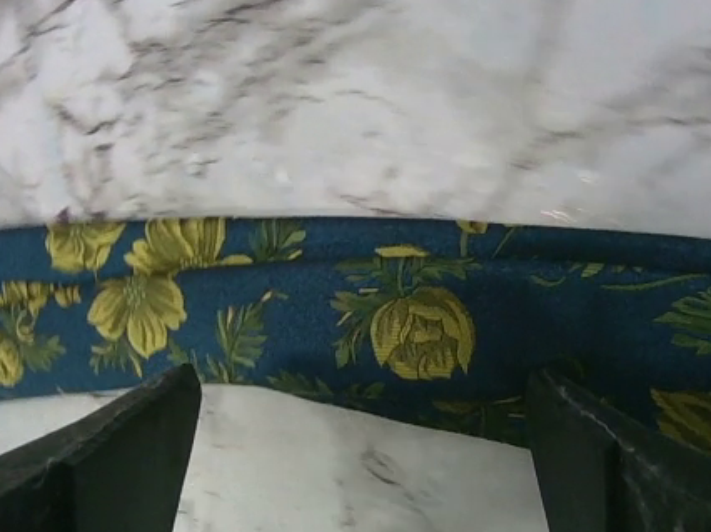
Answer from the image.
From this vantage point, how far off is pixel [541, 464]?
13.6 cm
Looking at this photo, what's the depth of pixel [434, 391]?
16.1 cm
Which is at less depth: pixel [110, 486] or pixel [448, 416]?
pixel [110, 486]
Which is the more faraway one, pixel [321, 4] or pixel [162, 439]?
pixel [321, 4]
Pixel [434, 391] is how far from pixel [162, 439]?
6.6 cm
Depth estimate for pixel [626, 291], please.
13.5 cm
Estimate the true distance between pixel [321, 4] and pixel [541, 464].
12.3 cm
